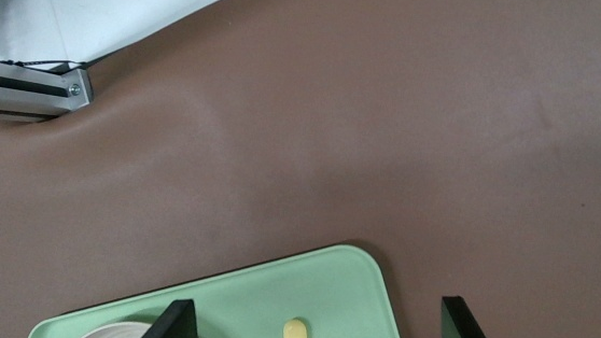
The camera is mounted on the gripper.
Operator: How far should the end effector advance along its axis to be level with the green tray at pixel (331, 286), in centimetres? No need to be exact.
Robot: 21
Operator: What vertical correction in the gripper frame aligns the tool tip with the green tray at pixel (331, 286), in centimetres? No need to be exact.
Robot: down by 9
